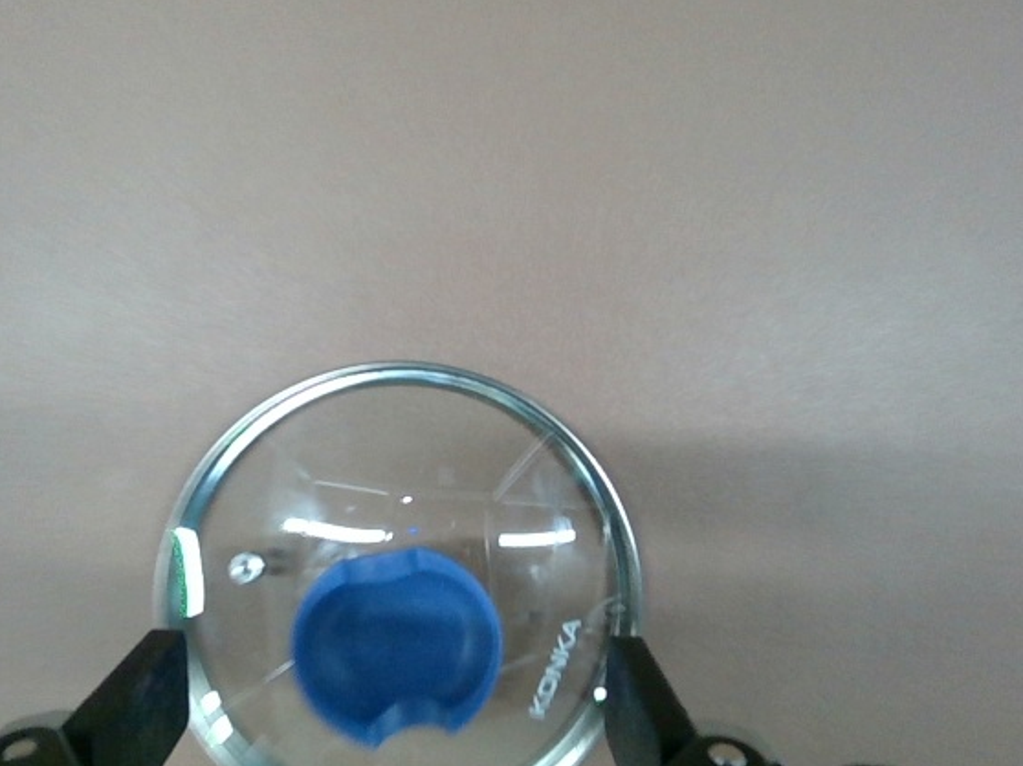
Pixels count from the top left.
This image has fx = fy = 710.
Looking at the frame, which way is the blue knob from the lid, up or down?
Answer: down
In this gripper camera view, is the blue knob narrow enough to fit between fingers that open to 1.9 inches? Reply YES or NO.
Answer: NO
